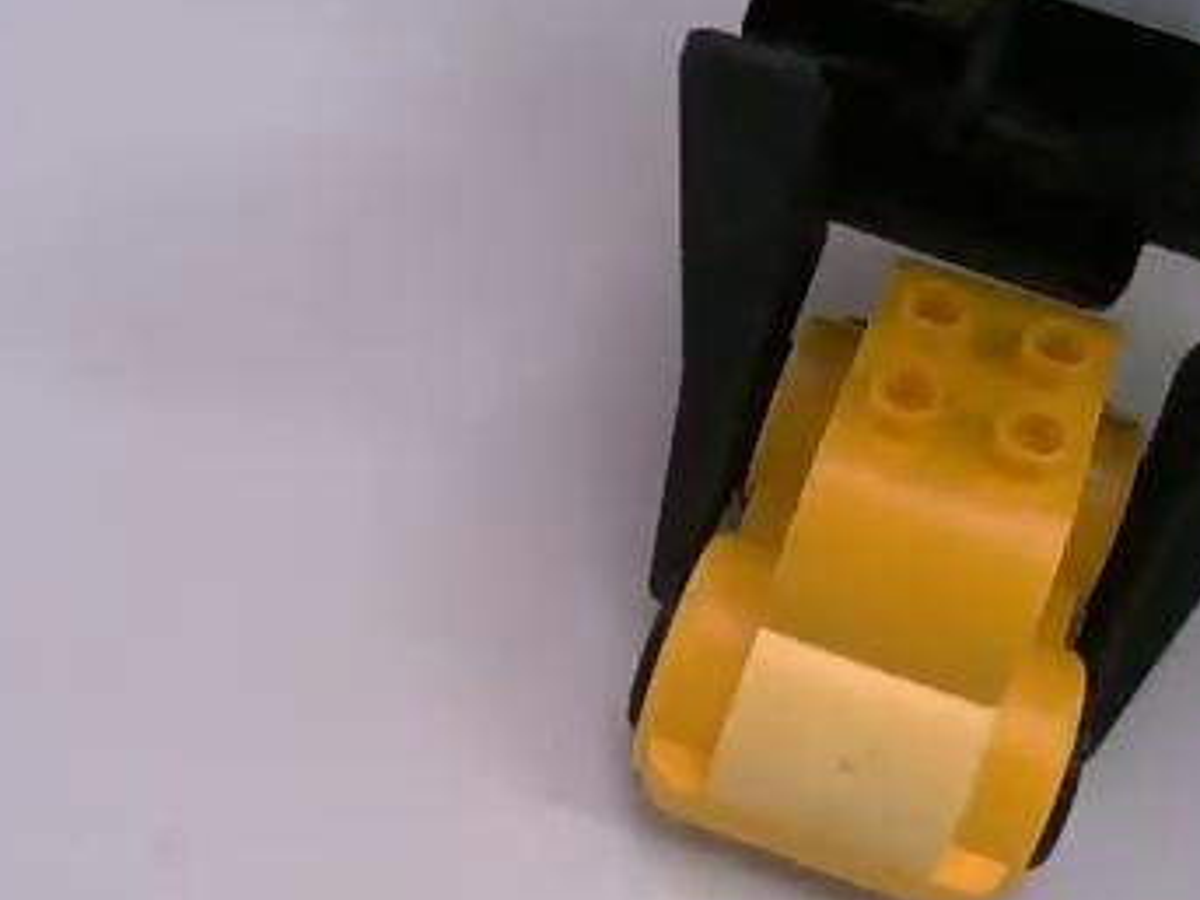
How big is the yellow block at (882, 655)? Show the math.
Actual size ≈ 8.1 cm
Edge pixels: (808, 867), (1011, 292)
Apparent size = √((1011 − 808)² + (867 − 292)²) = 610 px
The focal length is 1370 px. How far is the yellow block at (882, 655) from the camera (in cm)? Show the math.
Depth = focal length × actual size ÷ apparent size = 1370 × 8.1 ÷ 610 = 18.2 cm
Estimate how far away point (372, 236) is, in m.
0.259
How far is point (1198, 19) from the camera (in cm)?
13.4
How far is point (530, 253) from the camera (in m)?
0.260
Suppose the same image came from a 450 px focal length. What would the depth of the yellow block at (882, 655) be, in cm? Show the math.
Depth = focal length × actual size ÷ apparent size = 450 × 8.1 ÷ 610 = 6.0 cm
